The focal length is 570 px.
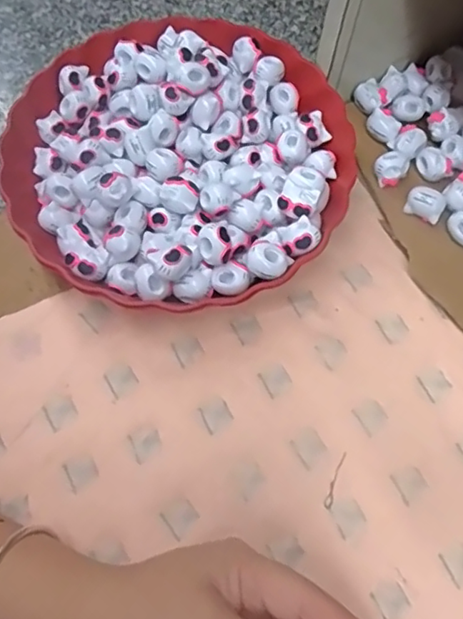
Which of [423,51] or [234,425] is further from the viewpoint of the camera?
[423,51]

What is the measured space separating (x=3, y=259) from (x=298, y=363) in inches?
8.56

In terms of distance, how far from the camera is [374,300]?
0.398 m

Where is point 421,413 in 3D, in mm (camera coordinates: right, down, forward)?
(120, 64, 373)

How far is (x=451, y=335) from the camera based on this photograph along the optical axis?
0.389m

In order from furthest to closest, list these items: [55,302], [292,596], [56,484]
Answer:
[55,302] → [56,484] → [292,596]

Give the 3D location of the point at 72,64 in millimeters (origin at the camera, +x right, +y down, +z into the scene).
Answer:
(-120, -184, 408)

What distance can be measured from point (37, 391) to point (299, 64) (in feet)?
0.983

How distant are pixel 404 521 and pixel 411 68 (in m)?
0.325

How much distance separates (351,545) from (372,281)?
0.167 meters

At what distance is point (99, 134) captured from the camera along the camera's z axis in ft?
1.252

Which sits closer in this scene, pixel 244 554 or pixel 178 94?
pixel 244 554

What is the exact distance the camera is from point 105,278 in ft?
1.202

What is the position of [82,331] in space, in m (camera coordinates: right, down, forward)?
(-0.099, 0.013, 0.384)

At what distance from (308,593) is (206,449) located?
11.2cm

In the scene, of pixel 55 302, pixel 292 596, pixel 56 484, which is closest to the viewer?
pixel 292 596

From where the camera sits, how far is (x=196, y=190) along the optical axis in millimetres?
367

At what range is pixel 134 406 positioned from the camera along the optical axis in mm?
370

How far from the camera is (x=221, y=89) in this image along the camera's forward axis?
40.6cm

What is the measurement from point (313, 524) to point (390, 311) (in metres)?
0.144

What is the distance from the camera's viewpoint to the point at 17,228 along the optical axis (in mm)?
362

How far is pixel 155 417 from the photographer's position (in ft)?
1.213

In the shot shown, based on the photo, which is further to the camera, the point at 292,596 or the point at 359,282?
the point at 359,282
